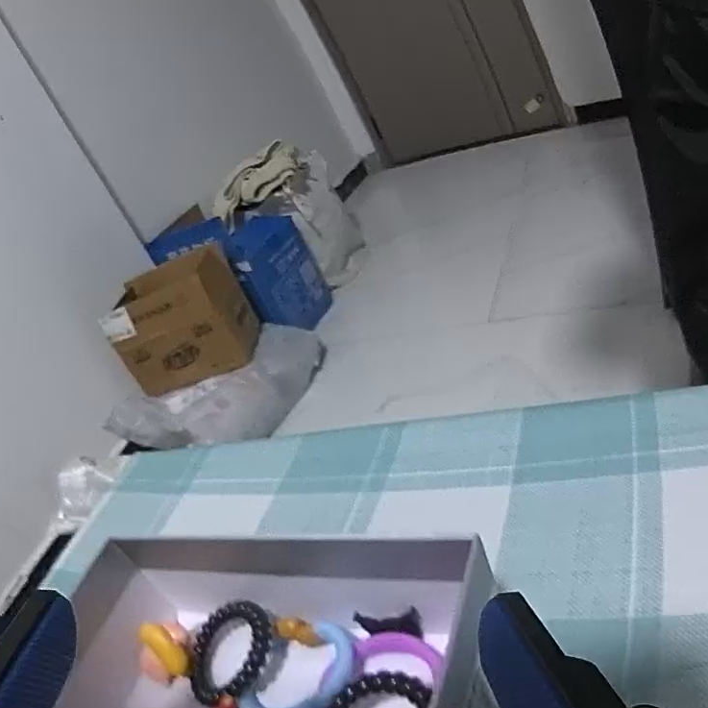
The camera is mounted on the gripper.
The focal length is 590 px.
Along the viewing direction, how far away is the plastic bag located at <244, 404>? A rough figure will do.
1143 millimeters.

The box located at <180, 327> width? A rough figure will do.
291 millimeters.

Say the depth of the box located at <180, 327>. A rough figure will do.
1160 millimeters.

